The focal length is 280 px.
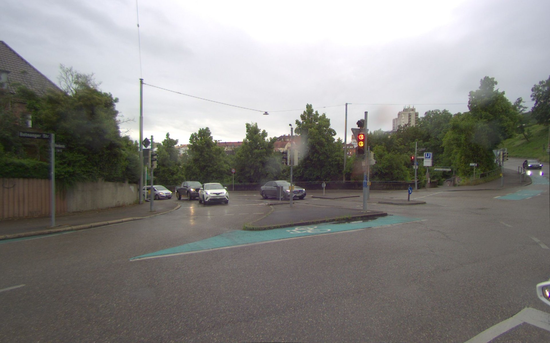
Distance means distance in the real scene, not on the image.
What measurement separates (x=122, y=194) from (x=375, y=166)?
23377mm

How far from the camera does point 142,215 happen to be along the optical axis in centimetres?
1268

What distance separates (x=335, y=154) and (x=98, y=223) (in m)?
26.1

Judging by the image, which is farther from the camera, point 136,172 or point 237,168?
point 237,168

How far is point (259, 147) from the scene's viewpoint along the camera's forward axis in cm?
3888

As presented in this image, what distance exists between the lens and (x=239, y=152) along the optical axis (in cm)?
3967

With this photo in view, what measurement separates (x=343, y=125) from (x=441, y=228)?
2507 centimetres

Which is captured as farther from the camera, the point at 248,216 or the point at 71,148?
the point at 71,148

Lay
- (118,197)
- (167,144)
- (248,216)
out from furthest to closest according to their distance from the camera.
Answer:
(167,144) → (118,197) → (248,216)

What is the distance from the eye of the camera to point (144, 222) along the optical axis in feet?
33.4

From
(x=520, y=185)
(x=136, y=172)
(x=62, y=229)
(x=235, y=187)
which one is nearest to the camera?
(x=62, y=229)

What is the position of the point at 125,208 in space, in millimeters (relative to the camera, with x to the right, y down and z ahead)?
(-8141, 1807, 15163)

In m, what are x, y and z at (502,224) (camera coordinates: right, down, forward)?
(6.80, 1.48, 8.53)

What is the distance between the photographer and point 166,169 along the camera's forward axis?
48.3 metres

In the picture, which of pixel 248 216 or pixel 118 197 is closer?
pixel 248 216

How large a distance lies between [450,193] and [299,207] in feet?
44.2

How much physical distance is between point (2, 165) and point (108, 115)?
4308 millimetres

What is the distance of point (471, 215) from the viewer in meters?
10.2

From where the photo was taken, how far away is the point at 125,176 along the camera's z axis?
60.0ft

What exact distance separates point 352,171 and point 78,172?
2507cm

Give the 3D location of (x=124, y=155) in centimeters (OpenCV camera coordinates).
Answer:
(-957, -111, 1766)

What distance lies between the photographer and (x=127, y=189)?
18.9m

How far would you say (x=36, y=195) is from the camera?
39.7 ft
